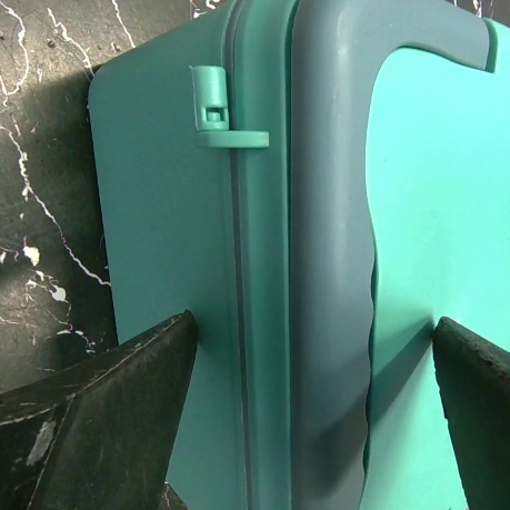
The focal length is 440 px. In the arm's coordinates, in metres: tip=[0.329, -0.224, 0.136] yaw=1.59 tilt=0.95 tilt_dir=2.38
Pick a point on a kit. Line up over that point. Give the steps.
Kit: pixel (413, 222)
Where the gripper would land: (311, 325)
Error right in the image ≈ 0.011 m
Error up in the image ≈ 0.038 m
Image right, in the arm's axes = (cos(yaw), sin(yaw)) = (cos(1.59), sin(1.59)) = (-0.019, 1.000)
Image up, in the arm's axes = (-sin(yaw), cos(yaw)) = (-1.000, -0.019)
Move = error right × image right + error up × image up = 0.011 × (-0.019, 1.000) + 0.038 × (-1.000, -0.019) = (-0.038, 0.010) m
Target = tip + move = (0.329, -0.224) + (-0.038, 0.010) = (0.291, -0.214) m
Distance to move = √((-0.038)² + 0.010²) = 0.039 m
Lined up before moving (within 0.02 m)? 0.039 ≥ 0.02, so no
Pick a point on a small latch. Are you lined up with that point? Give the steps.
Small latch: pixel (216, 111)
Where the gripper would land: (311, 325)
Error right in the image ≈ -0.034 m
Error up in the image ≈ 0.067 m
Image right, in the arm's axes = (cos(yaw), sin(yaw)) = (cos(1.59), sin(1.59)) = (-0.019, 1.000)
Image up, in the arm's axes = (-sin(yaw), cos(yaw)) = (-1.000, -0.019)
Move = error right × image right + error up × image up = -0.034 × (-0.019, 1.000) + 0.067 × (-1.000, -0.019) = (-0.066, -0.035) m
Target = tip + move = (0.329, -0.224) + (-0.066, -0.035) = (0.263, -0.259) m
Distance to move = √((-0.066)² + (-0.035)²) = 0.075 m
Lined up (within 0.02 m)? 0.075 ≥ 0.02, so no
